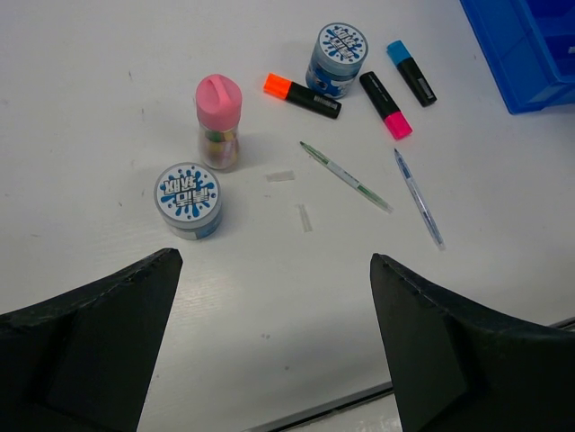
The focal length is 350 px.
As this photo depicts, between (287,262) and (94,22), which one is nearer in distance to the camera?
(287,262)

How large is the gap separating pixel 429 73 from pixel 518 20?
0.128 metres

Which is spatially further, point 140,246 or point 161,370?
point 140,246

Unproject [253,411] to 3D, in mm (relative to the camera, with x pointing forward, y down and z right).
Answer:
(359, 197, -35)

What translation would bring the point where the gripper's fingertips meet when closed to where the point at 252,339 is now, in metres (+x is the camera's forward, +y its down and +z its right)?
(0.229, 0.113, -0.031)

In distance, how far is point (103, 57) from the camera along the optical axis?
441 mm

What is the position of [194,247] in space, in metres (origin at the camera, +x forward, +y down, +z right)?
(0.395, 0.032, -0.104)

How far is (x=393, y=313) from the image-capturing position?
0.381 ft

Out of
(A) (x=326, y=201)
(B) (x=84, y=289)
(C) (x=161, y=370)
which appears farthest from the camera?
(A) (x=326, y=201)

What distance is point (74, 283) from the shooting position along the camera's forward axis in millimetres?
364

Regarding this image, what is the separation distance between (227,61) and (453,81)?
0.333 meters

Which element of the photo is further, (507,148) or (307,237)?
(507,148)

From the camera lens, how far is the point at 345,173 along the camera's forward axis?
0.444 m

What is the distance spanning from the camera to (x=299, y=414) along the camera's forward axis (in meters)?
0.365

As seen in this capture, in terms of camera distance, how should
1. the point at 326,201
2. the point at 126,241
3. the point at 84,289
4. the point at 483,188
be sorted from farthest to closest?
the point at 483,188
the point at 326,201
the point at 126,241
the point at 84,289

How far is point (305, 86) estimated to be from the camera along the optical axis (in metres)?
0.461

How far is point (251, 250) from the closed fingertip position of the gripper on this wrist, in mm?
258

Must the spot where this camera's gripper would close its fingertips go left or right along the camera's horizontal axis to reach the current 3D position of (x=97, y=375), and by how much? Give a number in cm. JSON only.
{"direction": "left", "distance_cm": 4.2}

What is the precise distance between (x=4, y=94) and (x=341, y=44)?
40.0cm

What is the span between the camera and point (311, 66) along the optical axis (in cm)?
45.3

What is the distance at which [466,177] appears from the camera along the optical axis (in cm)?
48.1

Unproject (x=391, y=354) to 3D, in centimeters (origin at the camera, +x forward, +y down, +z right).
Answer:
(11.9, 4.6, 3.5)

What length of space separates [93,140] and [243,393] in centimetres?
32.9

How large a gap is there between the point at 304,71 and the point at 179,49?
0.168m

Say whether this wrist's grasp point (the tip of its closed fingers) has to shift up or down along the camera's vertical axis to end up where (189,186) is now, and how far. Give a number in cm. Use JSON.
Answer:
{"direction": "up", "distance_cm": 4.8}

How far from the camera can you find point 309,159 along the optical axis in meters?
0.449
